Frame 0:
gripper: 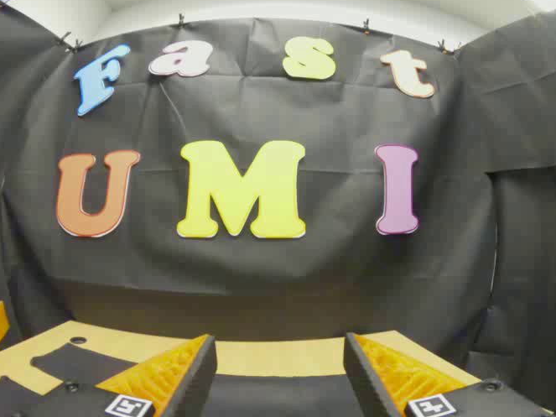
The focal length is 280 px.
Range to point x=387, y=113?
894 mm
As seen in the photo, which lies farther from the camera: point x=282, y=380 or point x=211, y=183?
point x=211, y=183
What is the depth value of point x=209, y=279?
718 mm
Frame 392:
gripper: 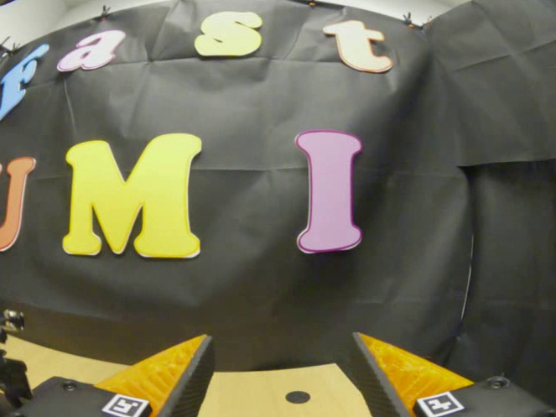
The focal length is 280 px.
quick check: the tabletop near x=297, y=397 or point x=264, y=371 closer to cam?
the tabletop near x=297, y=397
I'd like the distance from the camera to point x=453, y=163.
727 mm
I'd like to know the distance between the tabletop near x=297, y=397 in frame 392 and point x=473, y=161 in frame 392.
903 mm
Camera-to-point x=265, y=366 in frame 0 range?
560 mm
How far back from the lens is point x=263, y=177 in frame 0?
765 mm
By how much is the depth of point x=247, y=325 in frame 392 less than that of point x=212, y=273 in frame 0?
104 mm
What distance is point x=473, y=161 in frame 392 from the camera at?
678 mm
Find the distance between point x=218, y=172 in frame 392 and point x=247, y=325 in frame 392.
432 mm
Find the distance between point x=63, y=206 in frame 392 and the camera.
549 mm
